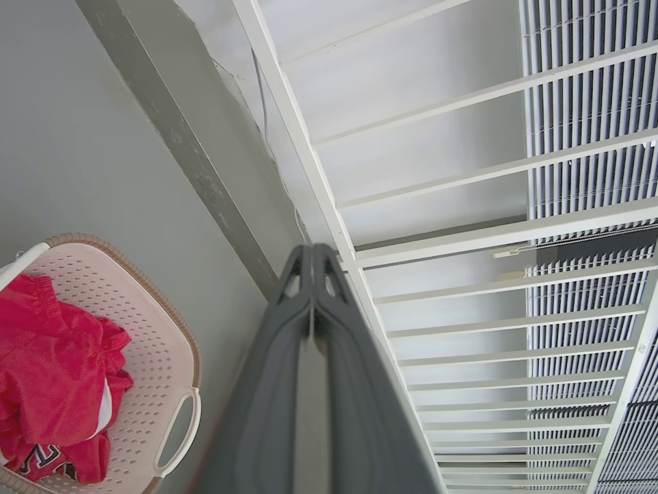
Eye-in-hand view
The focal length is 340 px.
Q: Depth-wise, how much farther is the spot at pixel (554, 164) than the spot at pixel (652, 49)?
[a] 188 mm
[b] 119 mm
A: [a] 188 mm
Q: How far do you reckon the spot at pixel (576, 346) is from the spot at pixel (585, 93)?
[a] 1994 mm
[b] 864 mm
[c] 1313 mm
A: [b] 864 mm
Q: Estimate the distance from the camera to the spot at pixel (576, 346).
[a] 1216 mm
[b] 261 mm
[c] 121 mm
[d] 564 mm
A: [a] 1216 mm
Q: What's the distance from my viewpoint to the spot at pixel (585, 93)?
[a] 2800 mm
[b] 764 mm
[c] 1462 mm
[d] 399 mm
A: [b] 764 mm
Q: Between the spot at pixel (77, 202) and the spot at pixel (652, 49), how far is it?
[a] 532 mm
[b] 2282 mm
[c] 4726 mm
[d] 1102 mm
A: [d] 1102 mm
